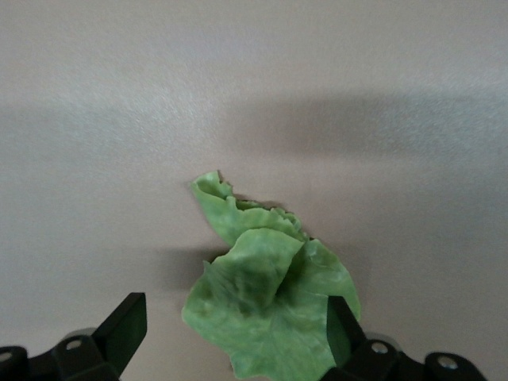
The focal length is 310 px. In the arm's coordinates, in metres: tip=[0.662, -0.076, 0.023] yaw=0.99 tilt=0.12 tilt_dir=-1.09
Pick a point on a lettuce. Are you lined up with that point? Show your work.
Lettuce: pixel (256, 303)
Going straight down, the gripper lands at: (239, 301)
Gap right in the image ≈ 0.010 m
Gap up in the image ≈ -0.002 m
Image right, in the arm's axes = (cos(yaw), sin(yaw)) = (cos(0.99), sin(0.99)) = (0.549, 0.836)
Image up, in the arm's axes = (-sin(yaw), cos(yaw)) = (-0.836, 0.549)
Move = gap right × image right + gap up × image up = 0.010 × (0.549, 0.836) + (-0.002) × (-0.836, 0.549) = (0.007, 0.007) m
Goal = tip + move = (0.662, -0.076) + (0.007, 0.007) = (0.669, -0.069) m
Length of the move = √(0.007² + 0.007²) = 0.010 m
Lined up (within 0.02 m)? 0.010 < 0.02, so yes
